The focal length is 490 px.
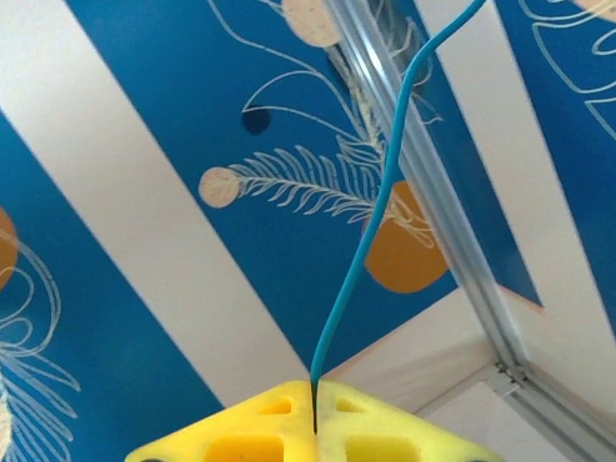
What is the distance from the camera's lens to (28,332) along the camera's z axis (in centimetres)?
59.8

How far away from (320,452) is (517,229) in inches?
20.93

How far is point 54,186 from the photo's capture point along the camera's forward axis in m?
0.57

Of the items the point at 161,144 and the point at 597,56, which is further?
the point at 161,144

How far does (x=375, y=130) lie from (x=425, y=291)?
9.62 inches

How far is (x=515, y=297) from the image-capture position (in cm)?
65.2

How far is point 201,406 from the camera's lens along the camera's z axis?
2.209 ft

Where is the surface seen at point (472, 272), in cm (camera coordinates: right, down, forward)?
(23.4, 5.9, 69.5)

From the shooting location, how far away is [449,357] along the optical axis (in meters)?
0.75

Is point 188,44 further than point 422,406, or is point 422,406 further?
point 422,406

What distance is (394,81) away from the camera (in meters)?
0.59

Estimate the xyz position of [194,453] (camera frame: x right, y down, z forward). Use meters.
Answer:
(-0.015, 0.030, 0.066)

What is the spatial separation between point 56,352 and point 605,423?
684 millimetres

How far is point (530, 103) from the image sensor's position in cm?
40.6

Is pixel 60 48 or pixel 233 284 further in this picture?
pixel 233 284

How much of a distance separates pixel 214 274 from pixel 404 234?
0.866 feet

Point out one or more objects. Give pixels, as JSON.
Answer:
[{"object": "thin blue cable", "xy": [374, 221]}]

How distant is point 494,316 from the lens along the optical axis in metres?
0.72
